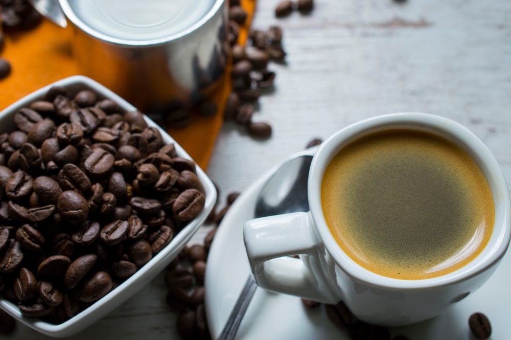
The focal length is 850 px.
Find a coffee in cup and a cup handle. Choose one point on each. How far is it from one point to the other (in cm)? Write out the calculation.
Coffee in cup: at (407, 204), depth ≈ 25.3 cm
Cup handle: at (282, 246), depth ≈ 24.5 cm
Gap in the image plane ≈ 3.9 cm
Depth gap = 25.3 - 24.5 = 0.8 cm
Total distance = √(gap in the image plane² + depth gap²) = √(3.9² + 0.8²) = 4.0 cm
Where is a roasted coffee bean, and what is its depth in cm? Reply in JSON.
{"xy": [72, 207], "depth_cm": 27.4}
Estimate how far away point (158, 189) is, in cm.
29.3
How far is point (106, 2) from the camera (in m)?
0.341
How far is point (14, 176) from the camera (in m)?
0.287
